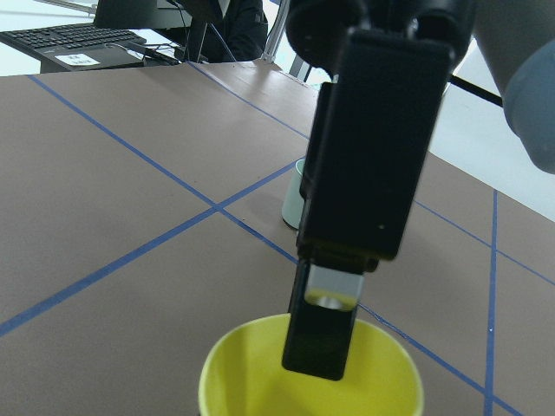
Prompt: By what amount is point (x=48, y=115) deeper than point (x=216, y=292)?
Response: 14.9 cm

Prompt: camera to point (x=7, y=15) distance pls
Response: 105.3 cm

Prompt: How far does point (x=43, y=127) lie from the point of view of this shot?
Response: 55.3 cm

Prompt: When you look at this photo, can you tell me which of the two, point (x=230, y=319) or point (x=385, y=363), is positioned farther away from the camera that took it?
Response: point (x=230, y=319)

Prompt: Estimate depth: point (x=469, y=308).
Response: 59.1 cm

Prompt: Estimate how far point (x=385, y=363) lies from point (x=43, y=127) in the physical scene.
Response: 55.6 cm

